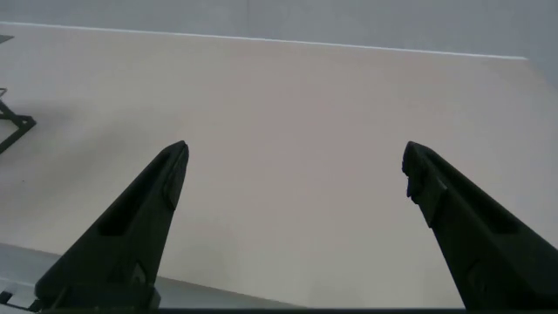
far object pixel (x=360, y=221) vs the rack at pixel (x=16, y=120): The rack at pixel (x=16, y=120).
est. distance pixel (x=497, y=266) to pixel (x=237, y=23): 0.744 m.
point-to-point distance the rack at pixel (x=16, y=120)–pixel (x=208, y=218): 0.372 m.
